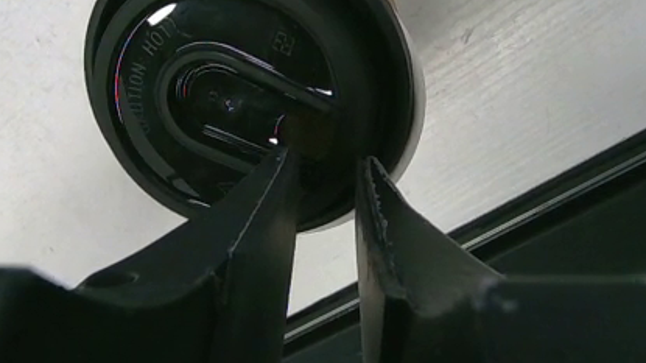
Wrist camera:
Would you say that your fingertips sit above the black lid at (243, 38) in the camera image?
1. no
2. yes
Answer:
1
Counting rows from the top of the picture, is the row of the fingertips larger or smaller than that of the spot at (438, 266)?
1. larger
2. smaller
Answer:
2
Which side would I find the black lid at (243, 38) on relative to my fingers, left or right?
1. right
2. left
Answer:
2
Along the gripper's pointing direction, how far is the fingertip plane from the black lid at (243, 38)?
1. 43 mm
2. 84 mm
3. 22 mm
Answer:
3
